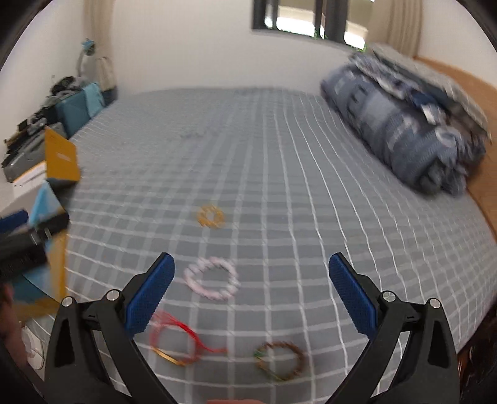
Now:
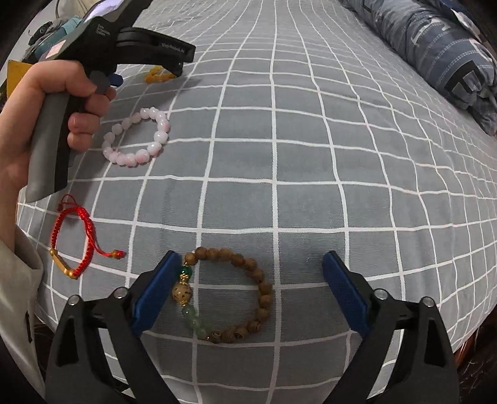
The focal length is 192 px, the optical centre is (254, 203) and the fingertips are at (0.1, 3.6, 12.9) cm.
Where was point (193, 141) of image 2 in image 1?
[255, 286]
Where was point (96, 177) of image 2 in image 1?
[189, 304]
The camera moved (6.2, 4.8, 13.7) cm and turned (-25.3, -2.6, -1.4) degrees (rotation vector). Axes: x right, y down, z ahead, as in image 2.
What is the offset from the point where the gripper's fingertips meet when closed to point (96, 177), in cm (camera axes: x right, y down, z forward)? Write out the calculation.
In image 1: (189, 304)
Lens distortion: too large to triangulate
Estimated depth ≈ 12.9 cm
Right of the camera ≈ -14.3 cm
Down from the camera ≈ -2.4 cm
Offset = (right, down, depth) - fingertips = (-14.3, -2.4, 12.9) - (0.1, 3.6, 12.9) = (-14.4, -6.0, 0.0) cm
Between the fingers? no
